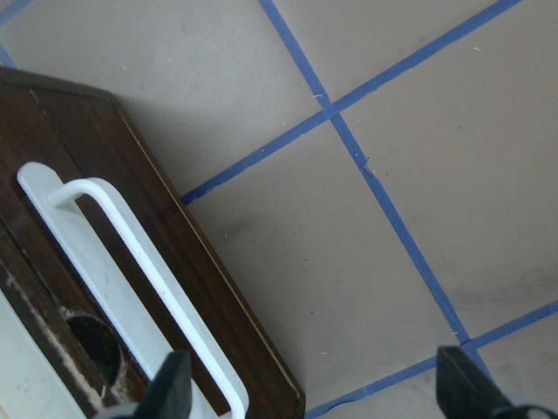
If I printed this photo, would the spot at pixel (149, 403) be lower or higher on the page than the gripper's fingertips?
Lower.

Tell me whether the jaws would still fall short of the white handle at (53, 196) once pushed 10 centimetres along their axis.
No.

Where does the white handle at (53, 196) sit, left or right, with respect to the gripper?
Left.

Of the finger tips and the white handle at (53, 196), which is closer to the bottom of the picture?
The finger tips.

